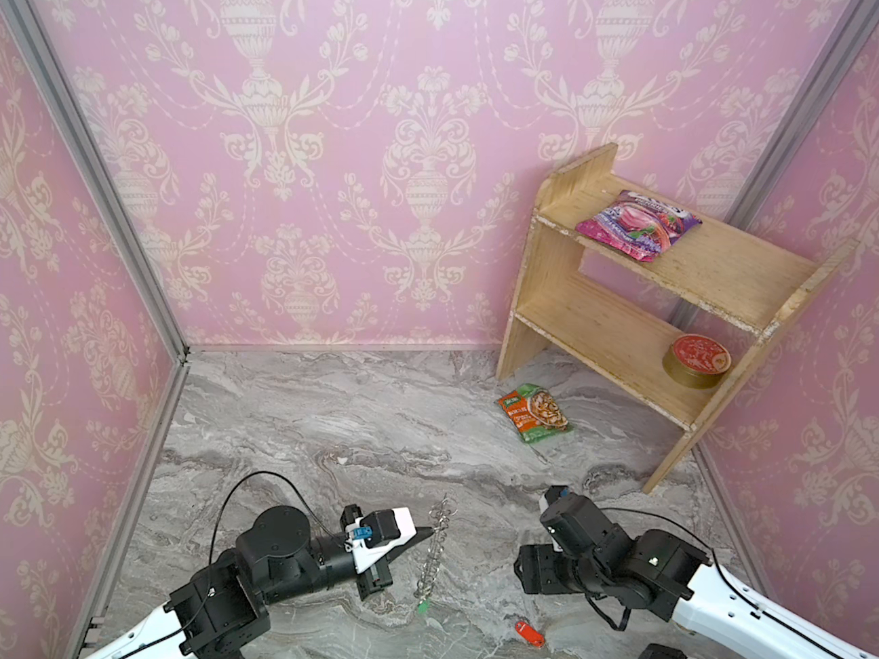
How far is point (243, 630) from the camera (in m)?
0.50
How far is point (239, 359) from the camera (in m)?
1.22
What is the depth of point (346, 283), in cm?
112.8
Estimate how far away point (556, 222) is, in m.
0.83
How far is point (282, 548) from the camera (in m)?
0.48
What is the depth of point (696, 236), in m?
0.80
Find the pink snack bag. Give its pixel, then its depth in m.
(642, 227), 0.761 m
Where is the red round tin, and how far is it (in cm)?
(694, 362), 86.3 cm
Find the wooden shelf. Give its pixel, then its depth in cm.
(662, 306), 117.5 cm
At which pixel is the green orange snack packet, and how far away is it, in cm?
(532, 411), 110.3 cm
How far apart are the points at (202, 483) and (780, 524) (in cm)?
107.6
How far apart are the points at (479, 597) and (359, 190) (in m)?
0.77
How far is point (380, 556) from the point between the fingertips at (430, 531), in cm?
11.0
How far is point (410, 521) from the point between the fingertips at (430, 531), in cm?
11.2
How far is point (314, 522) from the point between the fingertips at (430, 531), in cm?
17.8
